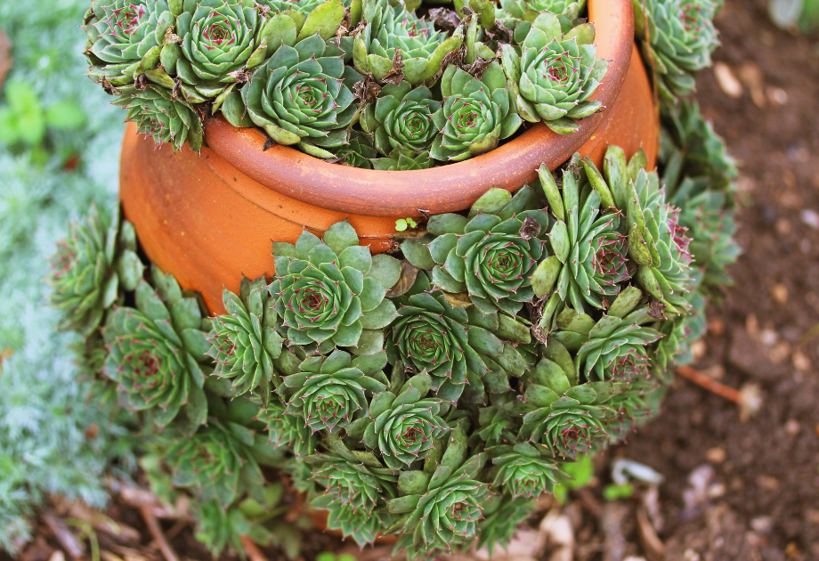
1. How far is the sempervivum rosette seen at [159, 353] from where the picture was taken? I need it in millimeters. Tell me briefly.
The sempervivum rosette seen at [159, 353] has a depth from the camera of 466 millimeters.
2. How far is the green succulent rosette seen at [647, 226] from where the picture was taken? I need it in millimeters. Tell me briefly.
The green succulent rosette seen at [647, 226] has a depth from the camera of 443 millimeters.
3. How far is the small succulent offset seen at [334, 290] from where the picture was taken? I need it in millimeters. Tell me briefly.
The small succulent offset seen at [334, 290] has a depth from the camera of 420 millimeters.
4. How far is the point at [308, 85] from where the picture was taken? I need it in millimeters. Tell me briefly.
The point at [308, 85] has a depth from the camera of 424 millimeters.
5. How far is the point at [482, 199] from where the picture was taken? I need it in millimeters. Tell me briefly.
The point at [482, 199] has a depth from the camera of 419 millimeters.
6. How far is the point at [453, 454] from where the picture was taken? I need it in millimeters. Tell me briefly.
The point at [453, 454] has a depth from the camera of 445 millimeters.
